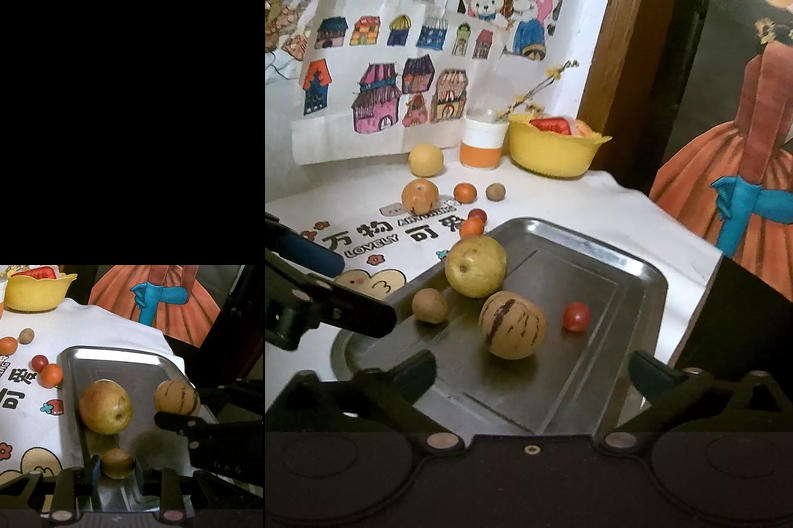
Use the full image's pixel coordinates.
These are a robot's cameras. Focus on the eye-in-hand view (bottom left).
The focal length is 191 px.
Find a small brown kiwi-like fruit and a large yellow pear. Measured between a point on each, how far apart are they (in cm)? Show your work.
Small brown kiwi-like fruit: pixel (117, 462), depth ~ 15.1 cm
Large yellow pear: pixel (106, 406), depth ~ 16.7 cm
Difference across the image ~ 4.7 cm
Depth difference = 16.7 - 15.1 = 1.6 cm
Distance = sqrt(difference across the image**2 + depth difference**2) = sqrt(4.7**2 + 1.6**2) = 5.0 cm
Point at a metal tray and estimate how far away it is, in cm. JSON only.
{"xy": [116, 357], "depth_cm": 32.1}
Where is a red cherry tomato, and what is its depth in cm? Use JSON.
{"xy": [39, 361], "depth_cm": 23.5}
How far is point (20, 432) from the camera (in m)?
0.171
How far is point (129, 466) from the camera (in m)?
0.153
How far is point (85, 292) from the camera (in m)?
0.703
